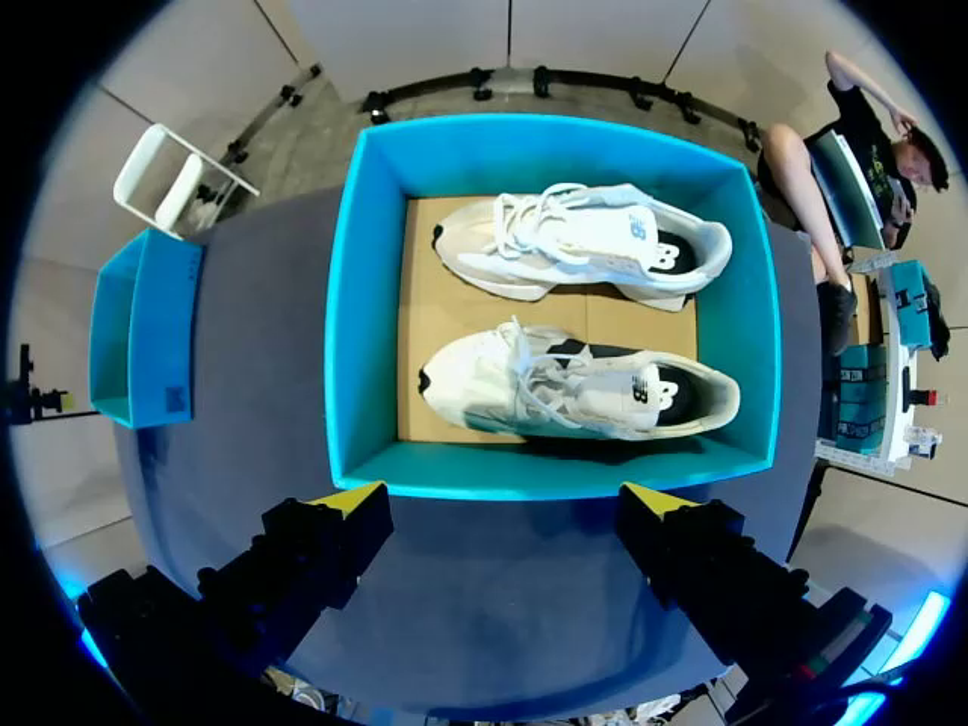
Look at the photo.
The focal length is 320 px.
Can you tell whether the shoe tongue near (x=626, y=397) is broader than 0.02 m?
yep

